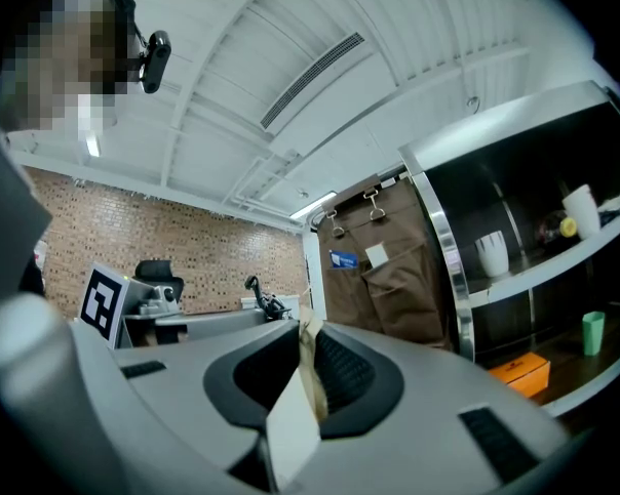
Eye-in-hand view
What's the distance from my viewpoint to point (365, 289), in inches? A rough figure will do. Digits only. 11
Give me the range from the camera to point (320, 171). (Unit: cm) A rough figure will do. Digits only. 252
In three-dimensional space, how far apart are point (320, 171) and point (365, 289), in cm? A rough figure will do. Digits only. 264
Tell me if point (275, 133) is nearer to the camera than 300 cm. yes
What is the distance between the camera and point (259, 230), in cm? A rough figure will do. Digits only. 333
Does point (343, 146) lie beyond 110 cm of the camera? yes
